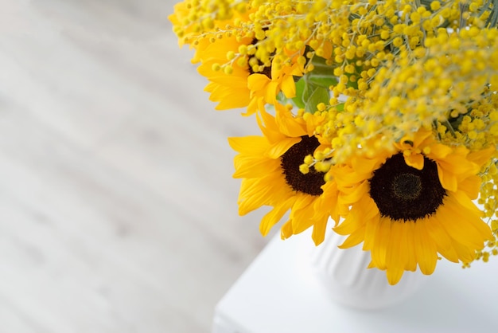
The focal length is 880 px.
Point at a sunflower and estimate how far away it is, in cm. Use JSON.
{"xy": [413, 205], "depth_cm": 71.8}
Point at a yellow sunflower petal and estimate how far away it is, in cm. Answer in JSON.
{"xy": [395, 253], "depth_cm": 70.7}
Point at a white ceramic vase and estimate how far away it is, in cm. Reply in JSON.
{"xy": [355, 275], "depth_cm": 90.3}
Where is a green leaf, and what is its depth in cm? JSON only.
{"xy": [300, 93], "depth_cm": 76.5}
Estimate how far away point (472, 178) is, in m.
0.67
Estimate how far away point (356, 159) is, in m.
0.66
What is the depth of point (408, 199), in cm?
71.8
